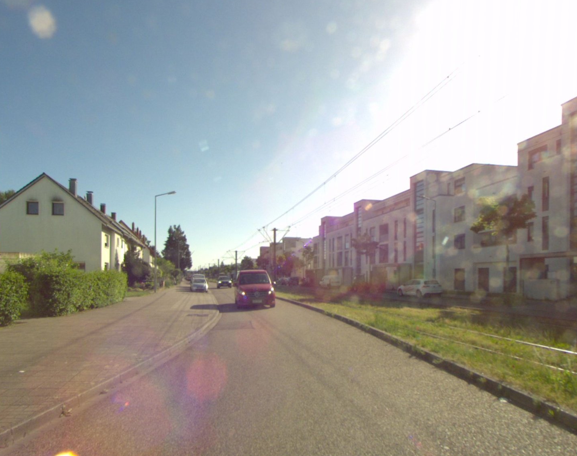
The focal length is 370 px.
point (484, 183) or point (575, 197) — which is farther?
point (484, 183)

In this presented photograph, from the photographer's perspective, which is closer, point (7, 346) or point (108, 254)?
point (7, 346)

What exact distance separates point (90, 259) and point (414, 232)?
34.6 metres

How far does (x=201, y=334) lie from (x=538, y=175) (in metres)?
28.4

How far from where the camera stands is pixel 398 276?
3972cm

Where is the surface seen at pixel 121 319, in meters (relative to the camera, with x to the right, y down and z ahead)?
(-5.96, 3.25, 12.37)

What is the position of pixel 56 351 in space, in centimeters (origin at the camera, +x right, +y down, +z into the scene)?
(-481, 255, 704)

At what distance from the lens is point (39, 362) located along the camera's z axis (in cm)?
619

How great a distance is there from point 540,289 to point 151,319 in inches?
908

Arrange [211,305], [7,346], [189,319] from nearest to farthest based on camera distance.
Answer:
[7,346] < [189,319] < [211,305]

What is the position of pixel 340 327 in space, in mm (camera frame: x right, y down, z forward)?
(1605, 3172, 11373)

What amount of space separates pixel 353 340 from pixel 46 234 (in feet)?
109

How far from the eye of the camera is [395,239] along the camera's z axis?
4741cm

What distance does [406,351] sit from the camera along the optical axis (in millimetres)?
7193

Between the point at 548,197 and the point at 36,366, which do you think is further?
the point at 548,197

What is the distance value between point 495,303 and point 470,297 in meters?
6.18

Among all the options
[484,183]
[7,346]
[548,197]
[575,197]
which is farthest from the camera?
[484,183]

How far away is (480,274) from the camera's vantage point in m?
35.8

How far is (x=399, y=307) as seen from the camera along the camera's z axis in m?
18.8

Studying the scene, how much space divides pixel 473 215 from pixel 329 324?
2992cm

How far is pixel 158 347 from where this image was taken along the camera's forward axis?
7.82 meters

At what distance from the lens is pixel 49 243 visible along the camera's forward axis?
106 feet

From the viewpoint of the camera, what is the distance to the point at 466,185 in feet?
125
